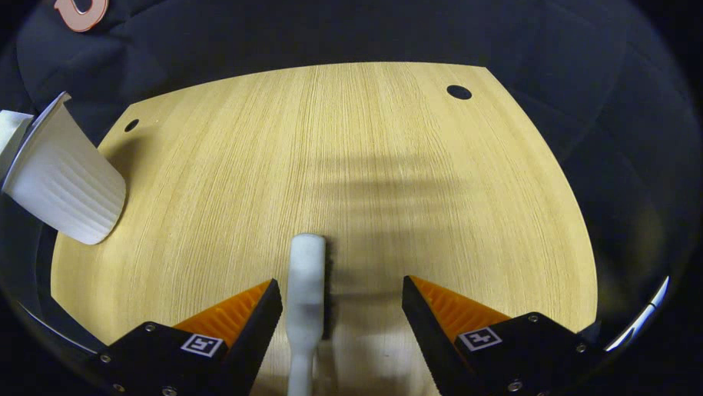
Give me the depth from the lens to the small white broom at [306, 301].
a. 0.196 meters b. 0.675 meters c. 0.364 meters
a
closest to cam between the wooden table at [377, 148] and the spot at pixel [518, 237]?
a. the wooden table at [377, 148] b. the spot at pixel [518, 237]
b
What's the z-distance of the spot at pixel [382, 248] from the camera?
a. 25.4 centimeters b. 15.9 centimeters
a
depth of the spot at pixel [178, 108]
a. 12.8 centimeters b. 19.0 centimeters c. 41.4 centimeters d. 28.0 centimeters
c
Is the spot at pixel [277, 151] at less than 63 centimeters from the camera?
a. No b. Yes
b
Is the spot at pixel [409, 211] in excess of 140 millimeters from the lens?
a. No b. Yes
b
